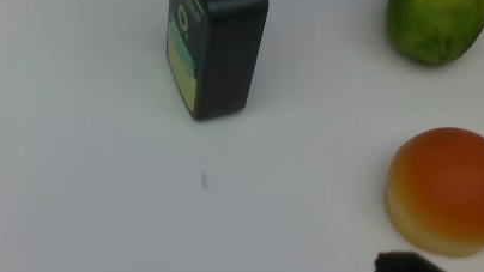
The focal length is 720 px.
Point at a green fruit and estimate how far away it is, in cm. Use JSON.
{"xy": [437, 2], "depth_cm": 42.6}
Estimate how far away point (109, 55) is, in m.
0.467
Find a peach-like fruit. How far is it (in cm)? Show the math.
Location: (449, 191)
Edges: (449, 128), (449, 255)
Apparent size = 255 − 128 = 127 px
Actual size ≈ 6.4 cm
Depth = focal length × actual size / apparent size = 720 × 6.4 / 127 = 36.3 cm
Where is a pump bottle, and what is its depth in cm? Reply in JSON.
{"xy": [218, 25], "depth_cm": 35.6}
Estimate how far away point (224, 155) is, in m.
0.423
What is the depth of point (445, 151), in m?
0.363
